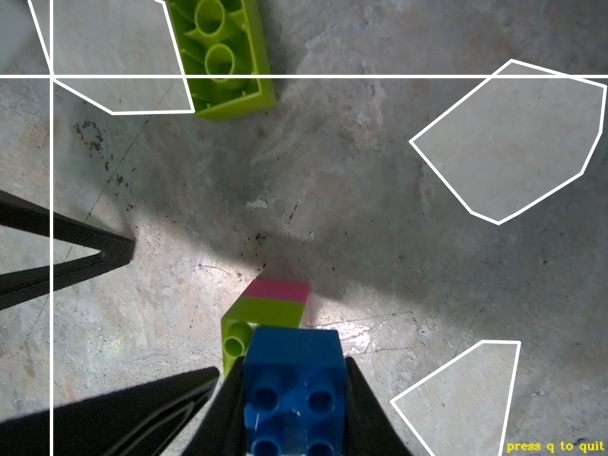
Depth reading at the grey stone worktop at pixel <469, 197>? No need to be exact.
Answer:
11 centimeters
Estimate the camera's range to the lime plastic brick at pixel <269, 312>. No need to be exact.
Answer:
11 centimeters
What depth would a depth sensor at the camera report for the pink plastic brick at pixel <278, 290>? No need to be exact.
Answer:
13 centimeters
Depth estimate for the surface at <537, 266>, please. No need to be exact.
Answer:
12 centimeters
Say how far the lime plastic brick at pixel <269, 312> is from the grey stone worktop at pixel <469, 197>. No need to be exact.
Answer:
10 centimeters
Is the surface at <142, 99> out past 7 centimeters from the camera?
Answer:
yes
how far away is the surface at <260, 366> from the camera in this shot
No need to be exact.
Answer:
8 centimeters
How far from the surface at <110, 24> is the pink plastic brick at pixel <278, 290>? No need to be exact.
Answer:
15 centimeters
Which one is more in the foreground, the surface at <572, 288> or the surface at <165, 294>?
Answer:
the surface at <572, 288>
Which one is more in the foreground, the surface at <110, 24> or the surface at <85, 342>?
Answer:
the surface at <110, 24>
